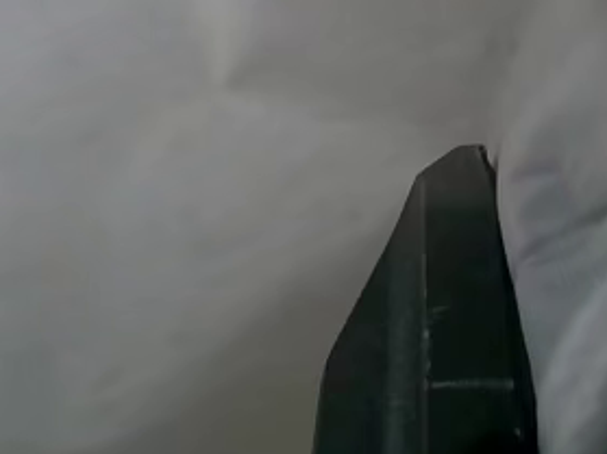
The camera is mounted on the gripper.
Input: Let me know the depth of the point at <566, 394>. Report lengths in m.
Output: Estimated at 0.061 metres.
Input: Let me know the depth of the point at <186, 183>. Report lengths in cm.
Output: Close to 11.2 centimetres.
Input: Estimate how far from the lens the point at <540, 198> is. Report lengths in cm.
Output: It's about 7.3 centimetres away.
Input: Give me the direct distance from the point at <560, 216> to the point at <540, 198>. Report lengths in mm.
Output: 3 millimetres
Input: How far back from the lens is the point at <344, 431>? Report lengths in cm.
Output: I'd say 6.4 centimetres.
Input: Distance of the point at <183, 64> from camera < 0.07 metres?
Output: nope
